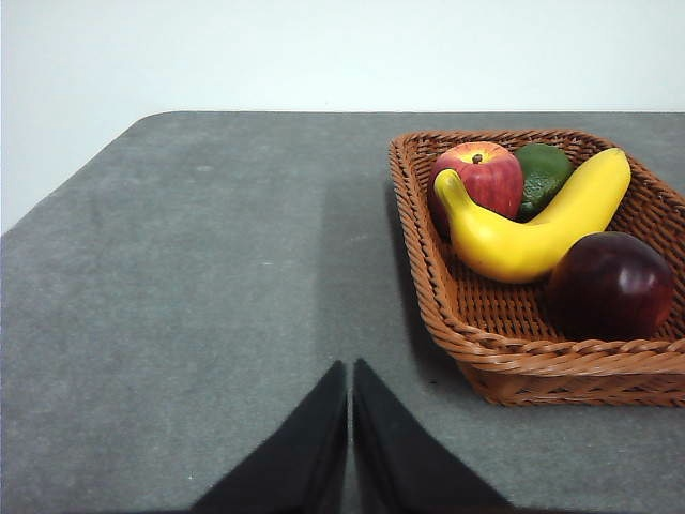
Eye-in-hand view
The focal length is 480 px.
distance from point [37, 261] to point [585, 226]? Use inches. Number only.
15.4
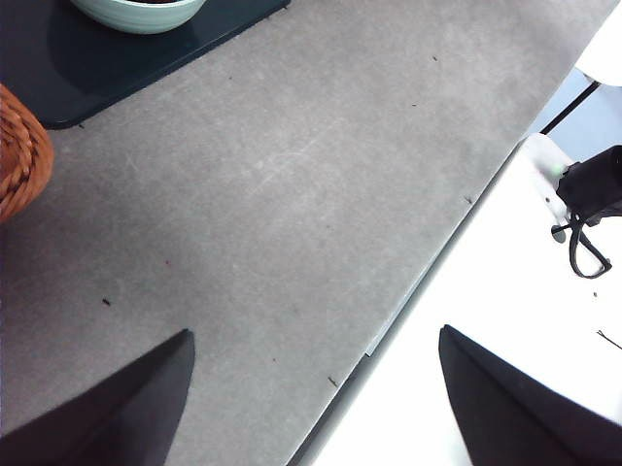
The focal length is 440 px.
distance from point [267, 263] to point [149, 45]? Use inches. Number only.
7.4
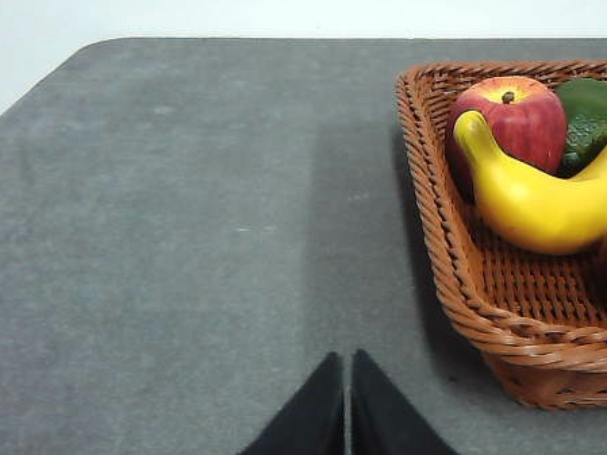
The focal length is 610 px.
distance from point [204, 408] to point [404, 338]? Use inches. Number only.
3.8
